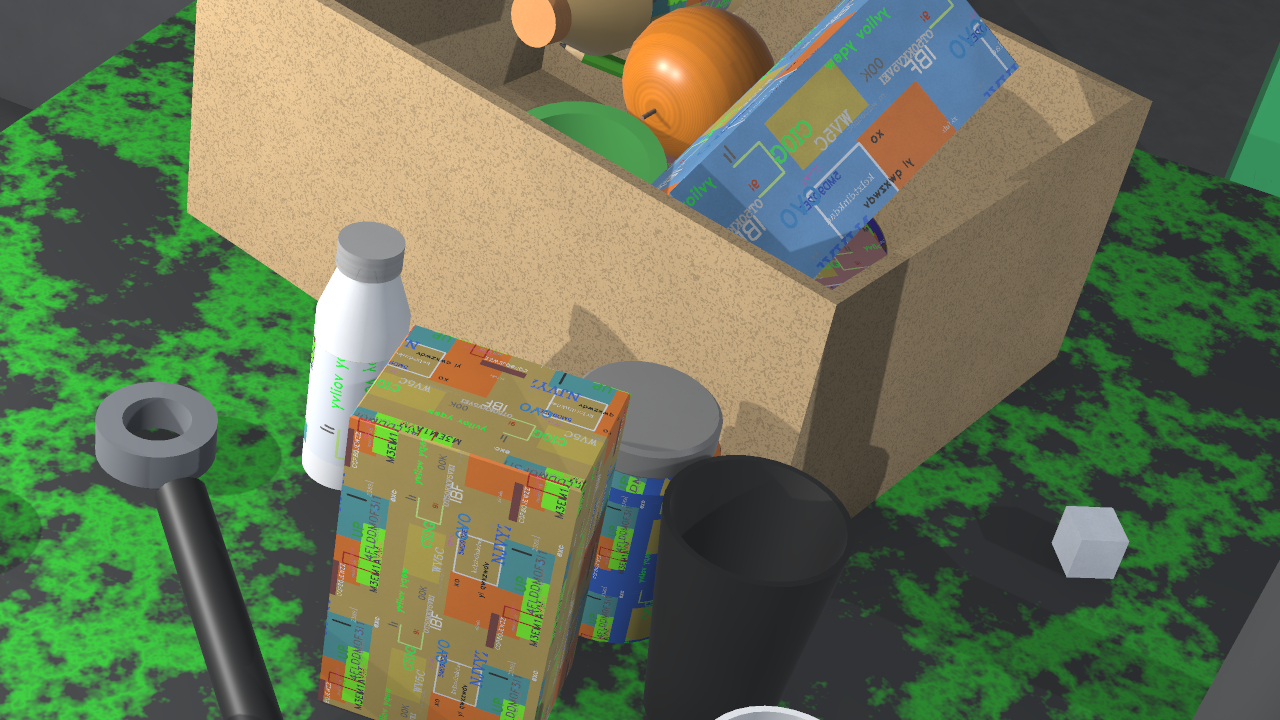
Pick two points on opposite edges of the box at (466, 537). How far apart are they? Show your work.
Actual size: about 10.9 cm
Edge pixels: (339, 510), (593, 565)
Apparent size = sqrt((593 - 339)^2 + (565 - 510)^2) = 260 px
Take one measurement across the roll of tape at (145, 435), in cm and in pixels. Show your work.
Actual size: about 5.5 cm
Edge pixels: (95, 435), (216, 435)
Apparent size = 216 - 95 = 121 px
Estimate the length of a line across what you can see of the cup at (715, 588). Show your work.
Actual size: about 7.1 cm
Edge pixels: (655, 583), (828, 600)
Apparent size = sqrt((828 - 655)^2 + (600 - 583)^2) = 174 px
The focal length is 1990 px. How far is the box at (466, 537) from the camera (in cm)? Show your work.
Depth = focal length * actual size / apparent size = 1990 * 10.9 / 260 = 83.4 cm
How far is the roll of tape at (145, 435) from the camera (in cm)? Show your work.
Depth = focal length * actual size / apparent size = 1990 * 5.5 / 121 = 90.5 cm
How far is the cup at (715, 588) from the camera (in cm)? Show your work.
Depth = focal length * actual size / apparent size = 1990 * 7.1 / 174 = 81.2 cm
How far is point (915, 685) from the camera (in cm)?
91.0
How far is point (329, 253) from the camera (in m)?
1.043
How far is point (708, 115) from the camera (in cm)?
99.4
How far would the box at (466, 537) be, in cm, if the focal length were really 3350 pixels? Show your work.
Depth = focal length * actual size / apparent size = 3350 * 10.9 / 260 = 140.4 cm
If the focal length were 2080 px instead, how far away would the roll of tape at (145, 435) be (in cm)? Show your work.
Depth = focal length * actual size / apparent size = 2080 * 5.5 / 121 = 94.5 cm
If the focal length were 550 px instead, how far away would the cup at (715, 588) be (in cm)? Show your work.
Depth = focal length * actual size / apparent size = 550 * 7.1 / 174 = 22.4 cm
